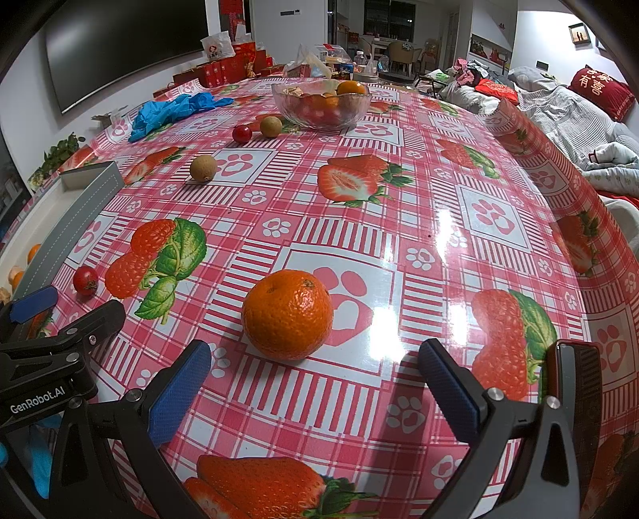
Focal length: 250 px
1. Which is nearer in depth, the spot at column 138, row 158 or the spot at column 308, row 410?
The spot at column 308, row 410
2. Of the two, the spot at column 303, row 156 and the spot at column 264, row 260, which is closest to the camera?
The spot at column 264, row 260
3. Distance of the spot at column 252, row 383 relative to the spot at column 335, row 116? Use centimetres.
About 26.6 cm
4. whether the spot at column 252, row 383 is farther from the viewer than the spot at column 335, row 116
No
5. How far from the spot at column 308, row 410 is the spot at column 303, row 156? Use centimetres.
About 21.1 cm
